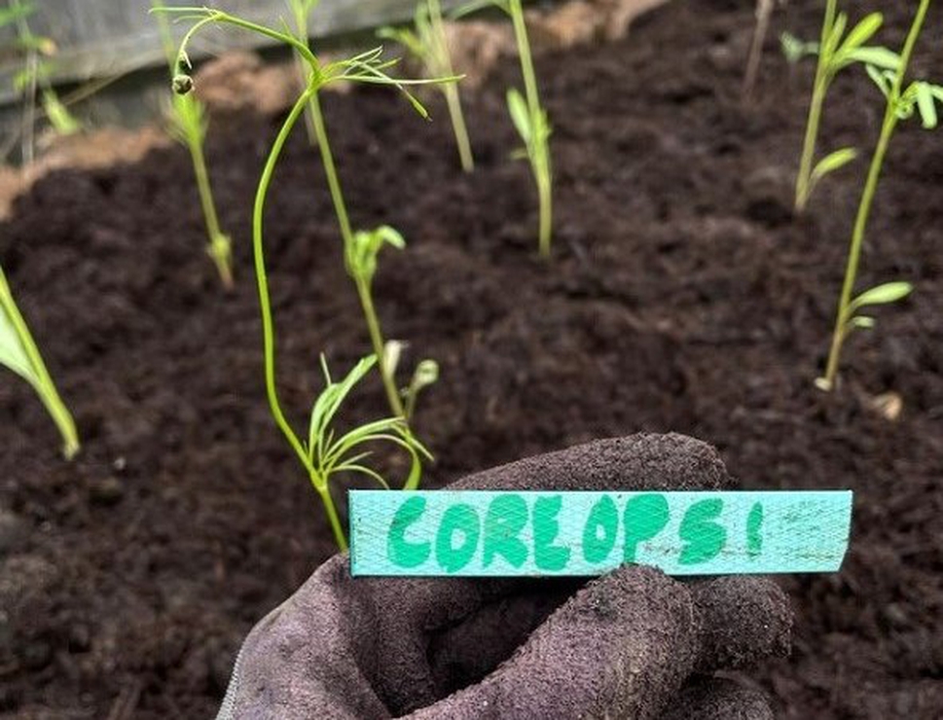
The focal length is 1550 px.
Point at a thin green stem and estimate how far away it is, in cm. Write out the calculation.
Pixel: (268, 316)
Endpoints: (299, 98), (338, 546)
Apparent span = √((338 − 299)² + (546 − 98)²) = 450 px
True span ≈ 9.6 cm
Distance from the camera = focal length × true span / apparent span = 1550 × 9.6 / 450 = 33.1 cm
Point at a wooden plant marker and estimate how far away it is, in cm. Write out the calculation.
Pixel: (595, 533)
Endpoints: (353, 533), (848, 533)
Apparent span = 848 − 353 = 495 px
True span ≈ 10.4 cm
Distance from the camera = focal length × true span / apparent span = 1550 × 10.4 / 495 = 32.6 cm
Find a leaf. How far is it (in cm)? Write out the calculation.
Pixel: (333, 401)
Endpoints: (308, 450), (368, 355)
Apparent span = √((368 − 308)² + (450 − 355)²) = 112 px
True span ≈ 2.7 cm
Distance from the camera = focal length × true span / apparent span = 1550 × 2.7 / 112 = 37.4 cm
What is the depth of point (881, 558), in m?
0.43
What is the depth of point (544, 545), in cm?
32.5
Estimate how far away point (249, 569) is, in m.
0.48
